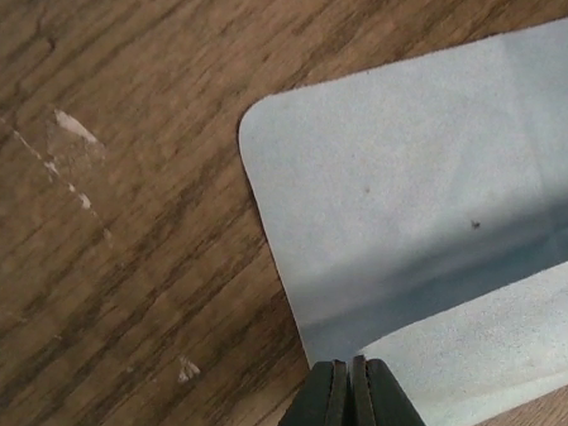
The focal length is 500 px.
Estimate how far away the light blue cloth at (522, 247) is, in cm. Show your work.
Real span ≈ 9.4 cm
Edge pixels: (457, 47), (566, 383)
Span in pixels = sqrt((566 - 457)^2 + (383 - 47)^2) = 353 px
Depth = focal length * real span / span in pixels = 500 * 9.4 / 353 = 13.3 cm
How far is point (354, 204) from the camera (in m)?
0.127
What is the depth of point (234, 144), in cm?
12.2
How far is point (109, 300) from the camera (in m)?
0.117
